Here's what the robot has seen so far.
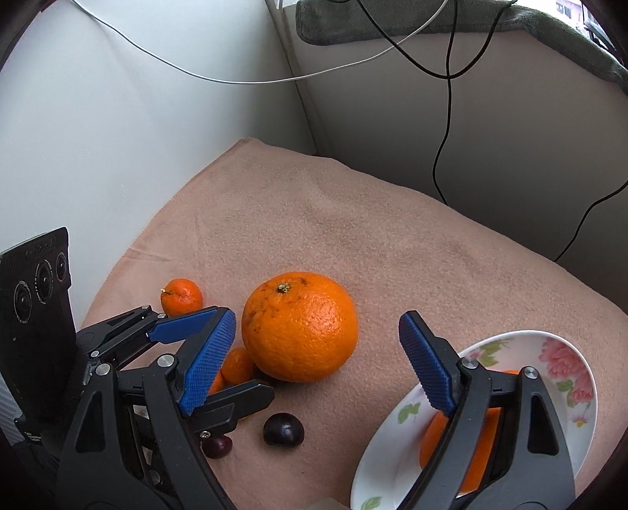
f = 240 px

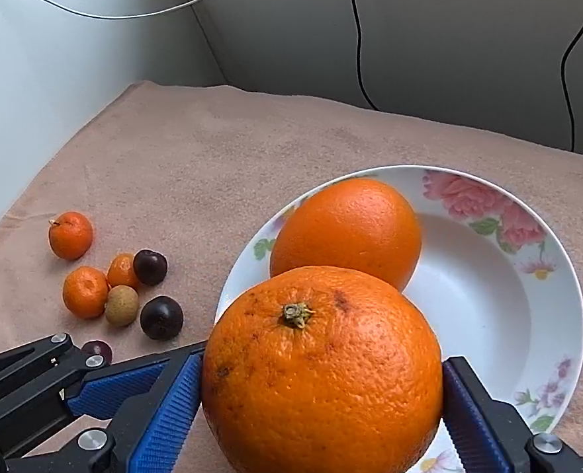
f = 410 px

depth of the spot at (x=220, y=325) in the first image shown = 0.096 m
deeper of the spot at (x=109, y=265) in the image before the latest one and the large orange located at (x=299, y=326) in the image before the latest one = the spot at (x=109, y=265) in the image before the latest one
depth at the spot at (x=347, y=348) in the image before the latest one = 0.127 m
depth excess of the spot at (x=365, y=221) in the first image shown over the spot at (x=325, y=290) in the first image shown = 0.070 m
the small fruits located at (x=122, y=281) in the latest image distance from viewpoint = 0.269 m
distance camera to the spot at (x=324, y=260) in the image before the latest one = 0.195 m
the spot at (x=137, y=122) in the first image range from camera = 0.205 m
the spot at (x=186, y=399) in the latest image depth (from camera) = 0.101 m
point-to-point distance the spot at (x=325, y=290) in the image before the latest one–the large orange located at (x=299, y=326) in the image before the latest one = 0.026 m
